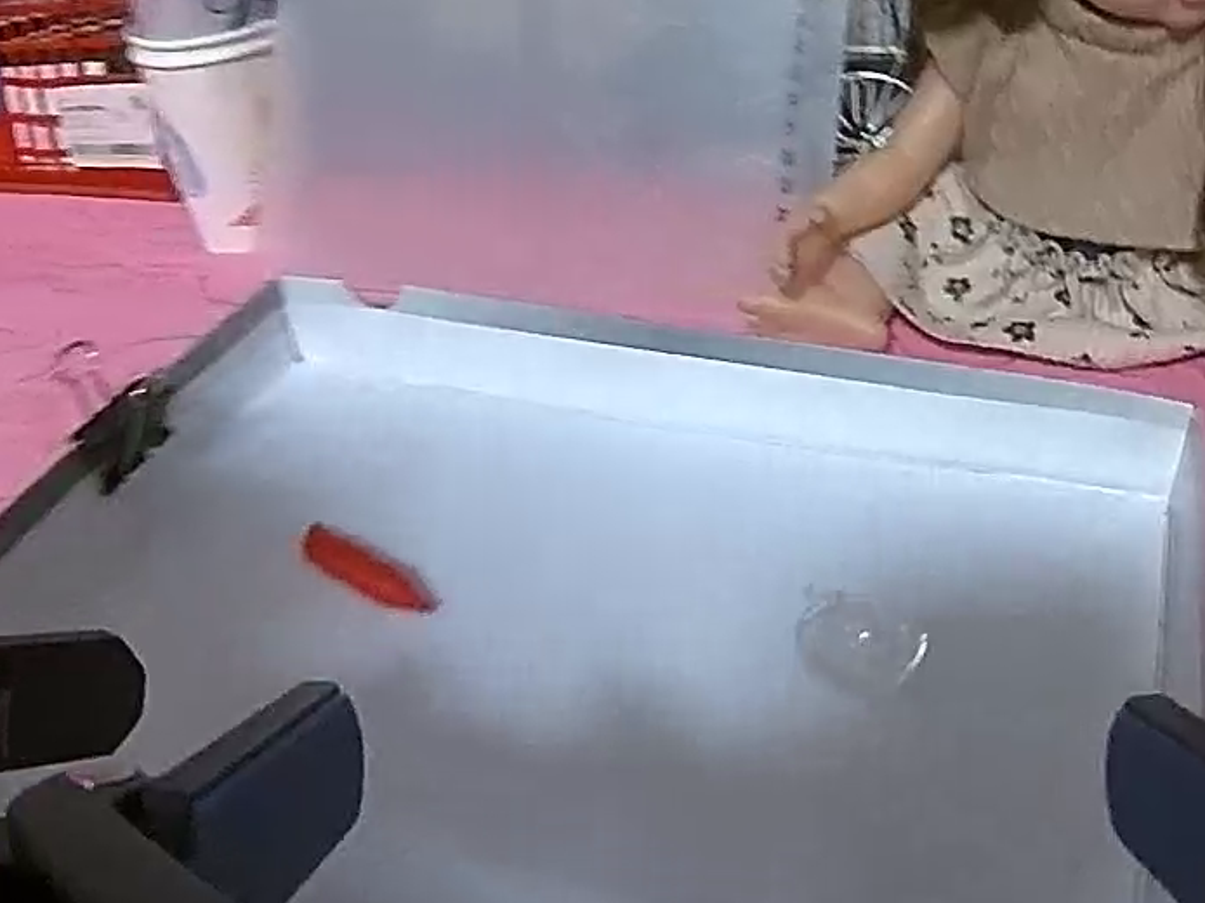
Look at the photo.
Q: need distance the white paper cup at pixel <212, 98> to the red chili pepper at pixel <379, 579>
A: around 25.0 centimeters
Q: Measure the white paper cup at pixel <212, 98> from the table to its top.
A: around 9.0 centimeters
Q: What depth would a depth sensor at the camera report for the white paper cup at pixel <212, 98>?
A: around 47.6 centimeters
